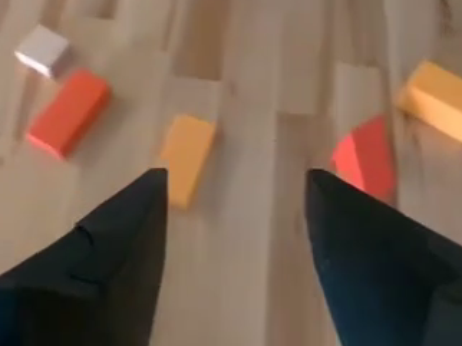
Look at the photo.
(1) If tape were laid horizontally from the left edge of the picture, which would it reach only using more tape, the orange bar @ x=190, y=134 or the orange block @ x=62, y=122?
Solution: The orange bar.
(2) With x set to the orange bar @ x=190, y=134's center column, would img[:, :x] contain the orange block @ x=62, y=122's center?
Solution: Yes.
